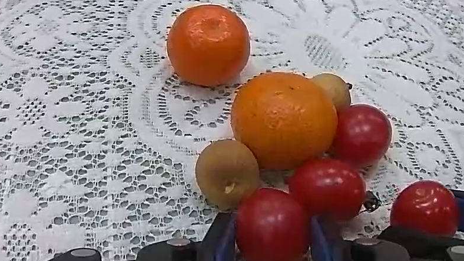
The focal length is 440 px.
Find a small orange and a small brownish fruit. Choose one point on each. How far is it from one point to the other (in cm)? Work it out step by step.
Small orange: at (208, 40), depth ≈ 21.5 cm
Small brownish fruit: at (227, 168), depth ≈ 17.4 cm
Gap across the image ≈ 6.1 cm
Depth gap = 21.5 − 17.4 = 4.1 cm
Straight-line distance = √(gap across the image² + depth gap²) = √(6.1² + 4.1²) = 7.3 cm
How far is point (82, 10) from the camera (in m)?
0.265
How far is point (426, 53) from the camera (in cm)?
31.9
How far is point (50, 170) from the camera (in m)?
0.178
